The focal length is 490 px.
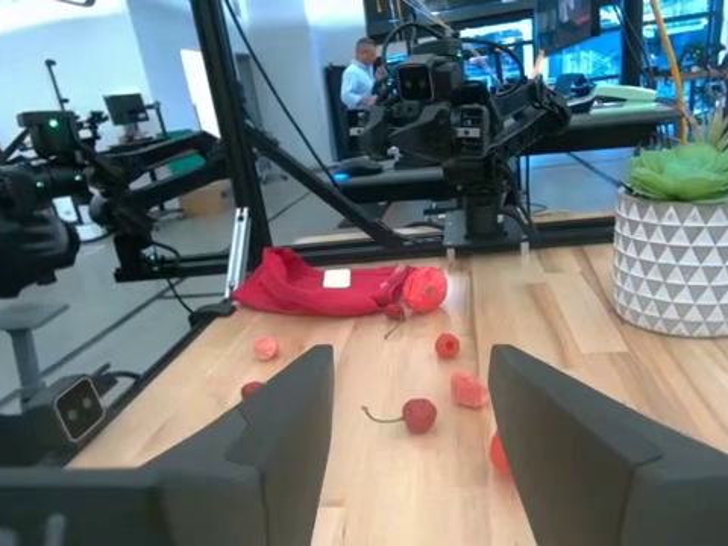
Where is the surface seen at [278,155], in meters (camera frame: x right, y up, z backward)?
(-0.130, 0.178, -0.751)

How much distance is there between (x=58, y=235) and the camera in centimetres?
62.2

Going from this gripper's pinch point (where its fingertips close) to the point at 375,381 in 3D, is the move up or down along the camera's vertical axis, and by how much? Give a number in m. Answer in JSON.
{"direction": "down", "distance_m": 0.081}

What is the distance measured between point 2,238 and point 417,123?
20.15 inches

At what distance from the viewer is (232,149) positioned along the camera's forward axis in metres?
0.75

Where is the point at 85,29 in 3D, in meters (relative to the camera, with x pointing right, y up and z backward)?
(-1.779, 1.558, -3.160)

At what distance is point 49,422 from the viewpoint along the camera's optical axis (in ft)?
1.30

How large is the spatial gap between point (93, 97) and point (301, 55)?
1.60 metres

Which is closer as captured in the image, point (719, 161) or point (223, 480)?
point (223, 480)

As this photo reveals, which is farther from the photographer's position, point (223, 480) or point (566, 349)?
point (566, 349)

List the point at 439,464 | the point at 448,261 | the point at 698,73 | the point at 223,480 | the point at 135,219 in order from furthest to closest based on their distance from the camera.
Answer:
the point at 698,73, the point at 135,219, the point at 448,261, the point at 439,464, the point at 223,480

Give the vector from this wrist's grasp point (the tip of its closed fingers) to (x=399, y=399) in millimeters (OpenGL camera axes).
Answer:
(18, -90, -313)

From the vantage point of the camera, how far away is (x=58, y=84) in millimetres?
3215

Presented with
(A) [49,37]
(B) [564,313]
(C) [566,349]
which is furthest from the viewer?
(A) [49,37]

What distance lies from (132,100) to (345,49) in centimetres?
175.1

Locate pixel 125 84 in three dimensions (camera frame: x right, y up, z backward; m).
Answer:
(-1.582, 1.252, -3.278)

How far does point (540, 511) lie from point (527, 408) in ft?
0.06

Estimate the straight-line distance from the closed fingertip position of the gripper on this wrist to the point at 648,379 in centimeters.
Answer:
36.8

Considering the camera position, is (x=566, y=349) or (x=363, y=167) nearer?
(x=566, y=349)

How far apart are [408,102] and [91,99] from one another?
3.38 metres

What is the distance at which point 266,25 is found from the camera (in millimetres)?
3936

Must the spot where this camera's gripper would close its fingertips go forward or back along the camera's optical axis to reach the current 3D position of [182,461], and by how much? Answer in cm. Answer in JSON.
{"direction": "back", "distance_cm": 5.0}

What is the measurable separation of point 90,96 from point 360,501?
3.69 meters

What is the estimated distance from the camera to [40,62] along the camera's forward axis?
10.383ft

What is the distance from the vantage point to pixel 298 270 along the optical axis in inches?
28.06

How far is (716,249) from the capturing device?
40.5cm

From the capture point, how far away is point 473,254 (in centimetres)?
74.0
